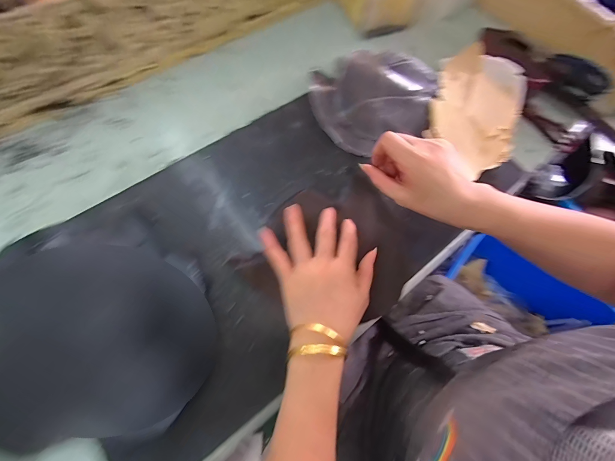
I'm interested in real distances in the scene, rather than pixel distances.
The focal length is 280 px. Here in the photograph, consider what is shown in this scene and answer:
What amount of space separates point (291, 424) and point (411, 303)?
0.331m

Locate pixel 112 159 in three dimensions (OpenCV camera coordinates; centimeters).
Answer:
(-27.3, -9.9, 38.6)

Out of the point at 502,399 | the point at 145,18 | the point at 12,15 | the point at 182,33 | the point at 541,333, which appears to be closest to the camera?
the point at 502,399

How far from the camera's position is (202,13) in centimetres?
44.5

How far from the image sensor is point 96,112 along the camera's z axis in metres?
0.415

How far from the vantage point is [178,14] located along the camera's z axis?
42.3 cm

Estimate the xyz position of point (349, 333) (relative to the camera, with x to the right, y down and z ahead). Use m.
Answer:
(0.039, 0.097, 0.259)

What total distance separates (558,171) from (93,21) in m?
0.751

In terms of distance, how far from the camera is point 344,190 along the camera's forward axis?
35.7 cm

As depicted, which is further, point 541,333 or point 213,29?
point 541,333

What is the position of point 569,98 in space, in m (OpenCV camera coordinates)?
(0.441, -0.222, 0.464)

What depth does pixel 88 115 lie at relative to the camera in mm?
413

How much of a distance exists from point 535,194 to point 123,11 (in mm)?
674

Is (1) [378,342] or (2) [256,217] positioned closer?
(2) [256,217]

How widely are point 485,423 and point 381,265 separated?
0.570ft

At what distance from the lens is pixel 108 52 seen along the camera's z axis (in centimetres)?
40.7

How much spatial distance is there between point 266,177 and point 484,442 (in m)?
0.324

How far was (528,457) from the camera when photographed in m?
0.154

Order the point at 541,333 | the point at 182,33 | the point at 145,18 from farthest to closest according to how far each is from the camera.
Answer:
the point at 541,333
the point at 182,33
the point at 145,18

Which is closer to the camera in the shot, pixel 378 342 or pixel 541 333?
pixel 378 342

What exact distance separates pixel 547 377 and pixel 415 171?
0.185 meters

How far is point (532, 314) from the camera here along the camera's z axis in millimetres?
848

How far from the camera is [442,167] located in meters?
0.256
